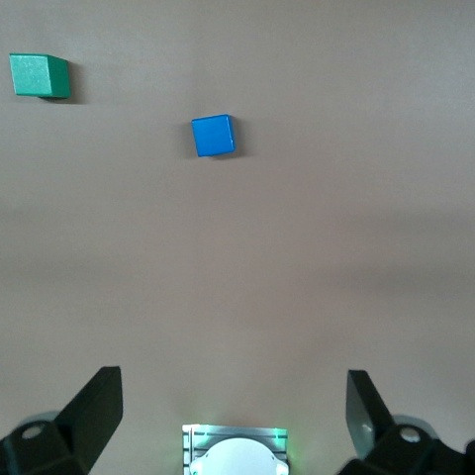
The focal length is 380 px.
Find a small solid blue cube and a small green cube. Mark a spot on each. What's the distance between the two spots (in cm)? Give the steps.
Small solid blue cube: pixel (214, 136), depth: about 51.0 cm
Small green cube: pixel (40, 76), depth: about 48.2 cm
Difference in the image plane: about 22.9 cm
Depth difference = 51.0 - 48.2 = 2.8 cm
Straight-line distance = sqrt(difference in the image plane^2 + depth difference^2) = sqrt(22.9^2 + 2.8^2) = 23.1 cm
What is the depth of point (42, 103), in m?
0.54
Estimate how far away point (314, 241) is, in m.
0.60
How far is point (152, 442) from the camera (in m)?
0.72
